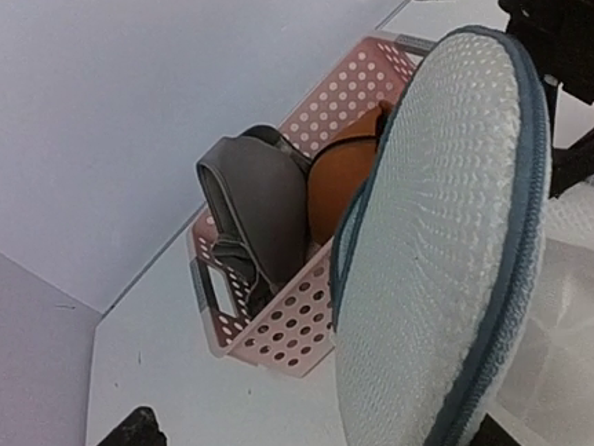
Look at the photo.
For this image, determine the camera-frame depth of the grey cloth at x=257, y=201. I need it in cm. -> Maybe 38.6 cm.
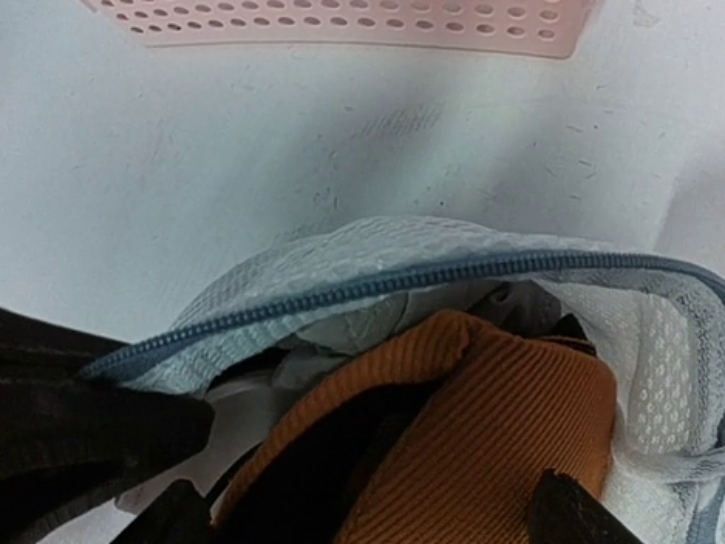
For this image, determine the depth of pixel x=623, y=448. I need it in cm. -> Maybe 11.2 cm.
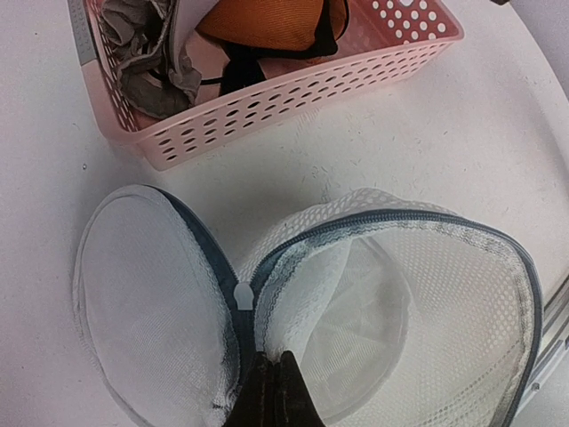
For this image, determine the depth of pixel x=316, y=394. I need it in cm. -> Maybe 19.0 cm.
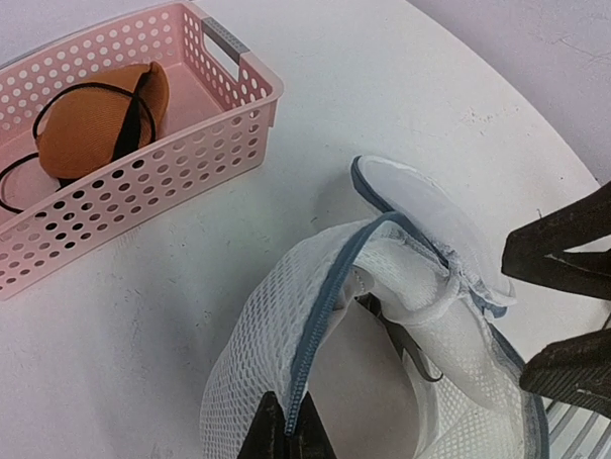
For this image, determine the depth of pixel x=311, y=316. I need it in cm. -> Maybe 8.9 cm.
